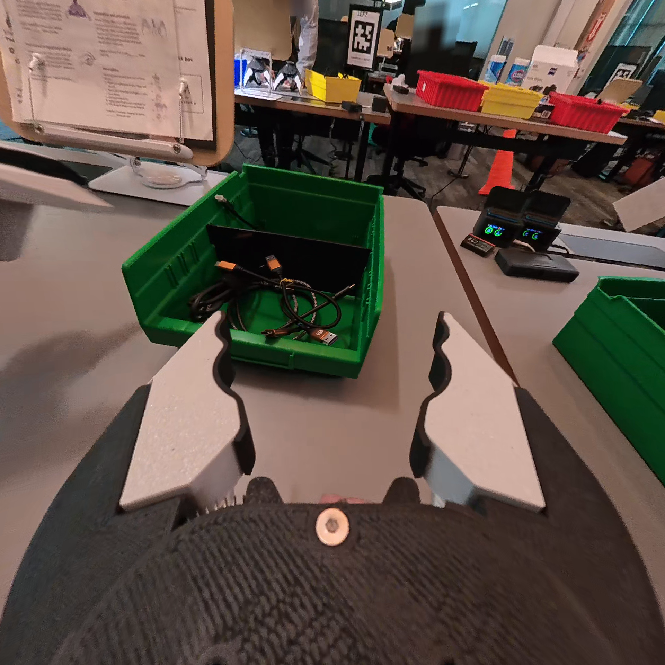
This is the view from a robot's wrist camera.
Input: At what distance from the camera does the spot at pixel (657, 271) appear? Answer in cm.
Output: 56.8
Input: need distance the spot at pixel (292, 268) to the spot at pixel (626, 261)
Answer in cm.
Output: 70.3
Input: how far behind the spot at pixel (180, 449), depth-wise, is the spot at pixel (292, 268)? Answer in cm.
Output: 29.4
